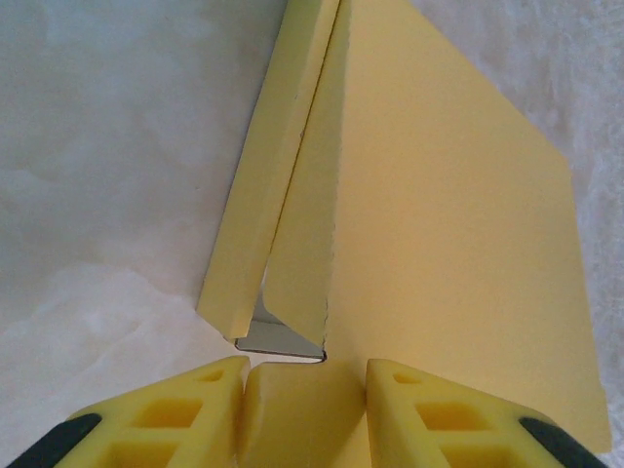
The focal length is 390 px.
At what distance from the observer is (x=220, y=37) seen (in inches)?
5.42

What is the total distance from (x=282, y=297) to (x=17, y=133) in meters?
0.088

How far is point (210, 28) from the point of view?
135mm

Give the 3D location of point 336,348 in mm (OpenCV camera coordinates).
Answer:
(7, 26, 90)

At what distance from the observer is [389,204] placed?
0.371 feet

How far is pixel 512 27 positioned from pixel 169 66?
0.232 metres

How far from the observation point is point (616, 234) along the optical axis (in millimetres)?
394

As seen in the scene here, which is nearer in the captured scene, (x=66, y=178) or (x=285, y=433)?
(x=285, y=433)

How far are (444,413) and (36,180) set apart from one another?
121 millimetres

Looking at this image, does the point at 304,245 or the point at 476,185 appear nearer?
the point at 304,245

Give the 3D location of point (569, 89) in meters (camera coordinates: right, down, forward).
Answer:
(0.212, -0.119, 0.304)

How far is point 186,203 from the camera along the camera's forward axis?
0.136 metres

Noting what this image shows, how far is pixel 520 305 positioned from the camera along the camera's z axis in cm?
15.8

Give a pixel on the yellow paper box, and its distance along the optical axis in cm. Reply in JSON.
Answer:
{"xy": [448, 224], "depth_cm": 13.2}

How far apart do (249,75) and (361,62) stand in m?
0.049

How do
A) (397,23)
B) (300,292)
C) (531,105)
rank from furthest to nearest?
(531,105)
(397,23)
(300,292)

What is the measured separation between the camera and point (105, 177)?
0.120 m

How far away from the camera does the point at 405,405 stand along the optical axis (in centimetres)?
6.8
